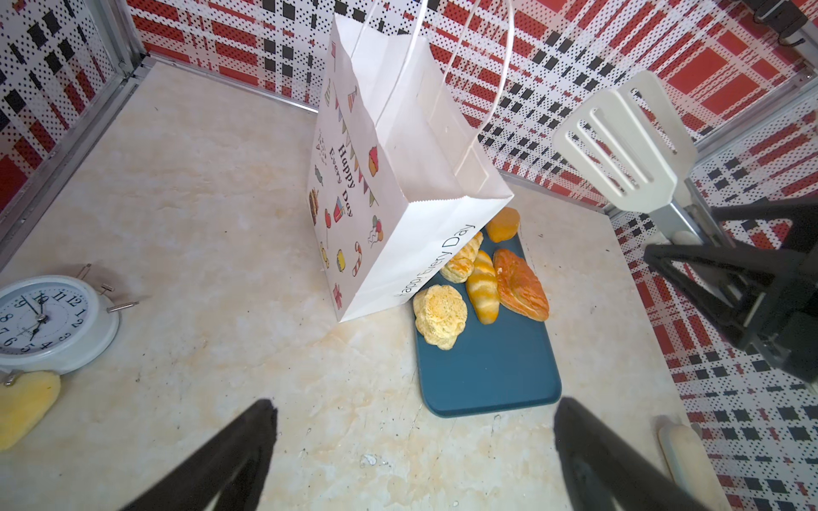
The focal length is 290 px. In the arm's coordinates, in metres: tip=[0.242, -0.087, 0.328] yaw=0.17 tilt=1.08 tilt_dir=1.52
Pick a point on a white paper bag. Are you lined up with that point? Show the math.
White paper bag: pixel (398, 211)
Where the gripper would land, going straight down: (312, 441)
Offset right in the image ≈ 0.014 m
Offset up in the image ≈ 0.135 m
Image right, in the arm's axes = (cos(yaw), sin(yaw)) = (cos(0.17), sin(0.17)) = (0.986, 0.169)
Image up, in the arm's axes = (-sin(yaw), cos(yaw)) = (-0.169, 0.986)
Move = offset right × image right + offset up × image up = 0.014 × (0.986, 0.169) + 0.135 × (-0.169, 0.986) = (-0.009, 0.135) m
New position = tip + move = (0.242, -0.087) + (-0.009, 0.135) = (0.233, 0.048) m
Distance to move = √((-0.009)² + 0.135²) = 0.135 m
Lined up (within 0.02 m)? 0.135 ≥ 0.02, so no
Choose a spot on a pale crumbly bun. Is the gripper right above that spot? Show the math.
Pale crumbly bun: pixel (439, 304)
Where the gripper would land, going straight down: (312, 441)
Offset right in the image ≈ 0.147 m
Offset up in the image ≈ 0.164 m
Image right, in the arm's axes = (cos(yaw), sin(yaw)) = (cos(0.17), sin(0.17)) = (0.986, 0.169)
Image up, in the arm's axes = (-sin(yaw), cos(yaw)) = (-0.169, 0.986)
Move = offset right × image right + offset up × image up = 0.147 × (0.986, 0.169) + 0.164 × (-0.169, 0.986) = (0.117, 0.187) m
New position = tip + move = (0.242, -0.087) + (0.117, 0.187) = (0.359, 0.100) m
Distance to move = √(0.117² + 0.187²) = 0.221 m
Lined up (within 0.02 m)? 0.221 ≥ 0.02, so no
